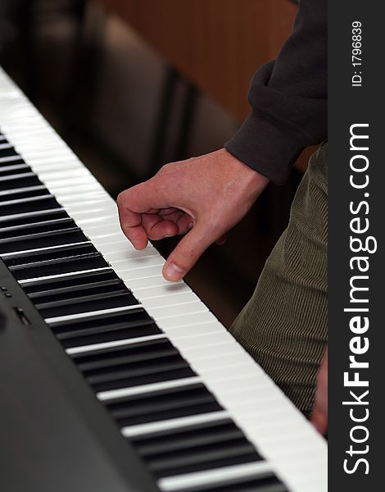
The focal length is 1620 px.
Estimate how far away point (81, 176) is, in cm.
180.9
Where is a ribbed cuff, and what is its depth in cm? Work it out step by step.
Position in the image: (264, 147)
Endpoints: (238, 129), (291, 165)
Span in pixels = sqrt((291 - 238)^2 + (165 - 129)^2) = 64 px
Real span ≈ 6.6 cm
Depth = focal length * real span / span in pixels = 1620 * 6.6 / 64 = 167.1 cm
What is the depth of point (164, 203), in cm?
170.0
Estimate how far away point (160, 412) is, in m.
1.44
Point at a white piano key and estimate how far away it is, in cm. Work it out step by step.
Position in the image: (174, 423)
Endpoints: (121, 432), (228, 414)
Span in pixels = sqrt((228 - 121)^2 + (432 - 414)^2) = 109 px
Real span ≈ 9.5 cm
Depth = focal length * real span / span in pixels = 1620 * 9.5 / 109 = 141.2 cm
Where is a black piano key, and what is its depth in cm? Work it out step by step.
Position in the image: (163, 405)
Endpoints: (110, 412), (215, 398)
Span in pixels = sqrt((215 - 110)^2 + (412 - 398)^2) = 106 px
Real span ≈ 9.4 cm
Depth = focal length * real span / span in pixels = 1620 * 9.4 / 106 = 143.7 cm
